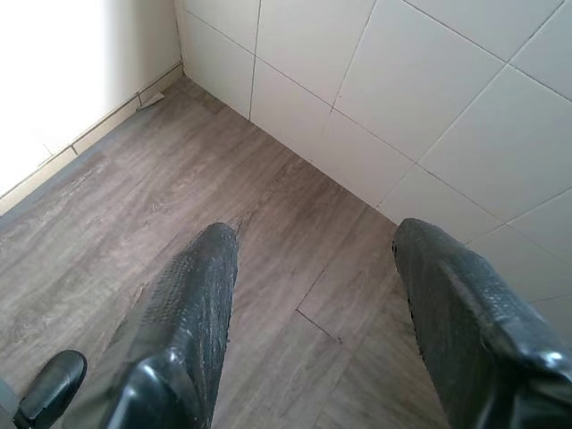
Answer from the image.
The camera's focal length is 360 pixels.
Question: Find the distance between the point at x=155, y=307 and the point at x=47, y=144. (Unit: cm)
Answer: Estimated: 77.0 cm.

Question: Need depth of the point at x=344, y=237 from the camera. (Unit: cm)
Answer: Its depth is about 84.9 cm.

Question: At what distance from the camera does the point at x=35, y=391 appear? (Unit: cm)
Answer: About 58.7 cm from the camera.

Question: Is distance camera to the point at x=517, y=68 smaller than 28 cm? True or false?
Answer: False.

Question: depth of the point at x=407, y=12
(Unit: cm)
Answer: Roughly 49.0 cm from the viewpoint.

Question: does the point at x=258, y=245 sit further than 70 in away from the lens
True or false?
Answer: False.

